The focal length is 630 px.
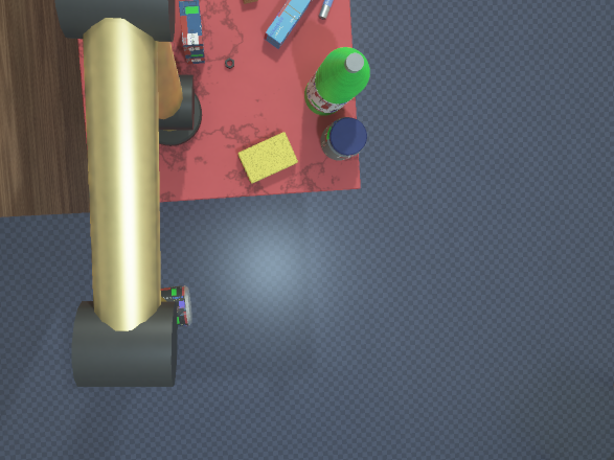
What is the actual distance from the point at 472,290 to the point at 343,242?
1.643ft

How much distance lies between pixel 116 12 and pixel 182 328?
1.655m

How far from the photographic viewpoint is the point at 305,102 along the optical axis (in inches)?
53.36

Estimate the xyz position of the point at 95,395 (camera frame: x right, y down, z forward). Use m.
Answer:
(-0.735, 0.577, 2.121)

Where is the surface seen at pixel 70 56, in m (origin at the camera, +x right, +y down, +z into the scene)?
(-0.672, -0.493, 1.748)

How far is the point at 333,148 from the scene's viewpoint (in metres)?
1.273

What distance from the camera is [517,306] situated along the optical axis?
231.5 cm

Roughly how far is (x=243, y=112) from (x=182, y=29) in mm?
236

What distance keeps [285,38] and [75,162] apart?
75.4 centimetres

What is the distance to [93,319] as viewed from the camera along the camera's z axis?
0.697 metres

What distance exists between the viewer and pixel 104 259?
0.678 meters

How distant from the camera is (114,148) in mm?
649

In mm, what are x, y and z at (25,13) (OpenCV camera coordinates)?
(-616, -476, 1342)

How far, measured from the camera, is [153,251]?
2.289 ft

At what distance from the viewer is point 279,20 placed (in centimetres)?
129.3

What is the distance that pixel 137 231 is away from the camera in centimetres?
67.6
